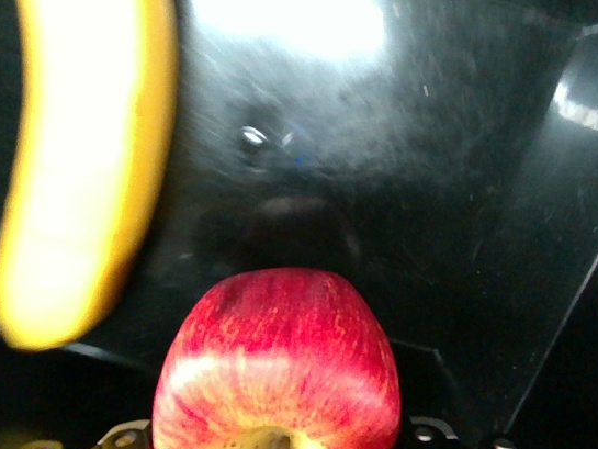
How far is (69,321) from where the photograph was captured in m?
0.153

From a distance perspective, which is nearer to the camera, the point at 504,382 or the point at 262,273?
the point at 262,273

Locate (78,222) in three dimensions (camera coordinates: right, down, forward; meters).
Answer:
(-0.069, -0.001, 0.136)

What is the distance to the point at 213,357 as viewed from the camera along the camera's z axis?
0.096 m

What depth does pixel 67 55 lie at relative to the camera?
121 mm

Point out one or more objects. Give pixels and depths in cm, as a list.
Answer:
- banana [82,161]: 12.9 cm
- glossy box floor [443,183]: 16.5 cm
- red apple [280,360]: 9.4 cm

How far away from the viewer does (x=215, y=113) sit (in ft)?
0.525

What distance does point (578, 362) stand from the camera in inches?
6.59

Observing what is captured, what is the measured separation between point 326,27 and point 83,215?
0.338 ft

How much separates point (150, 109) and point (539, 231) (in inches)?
6.03

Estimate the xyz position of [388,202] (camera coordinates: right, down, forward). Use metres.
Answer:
(0.036, -0.009, 0.168)

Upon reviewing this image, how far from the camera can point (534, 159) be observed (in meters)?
0.162

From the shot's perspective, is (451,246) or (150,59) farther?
(451,246)

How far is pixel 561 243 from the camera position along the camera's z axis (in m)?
0.171

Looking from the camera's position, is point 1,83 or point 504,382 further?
point 504,382

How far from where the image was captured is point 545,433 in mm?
172

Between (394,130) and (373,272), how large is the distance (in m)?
0.058

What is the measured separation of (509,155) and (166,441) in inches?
5.93
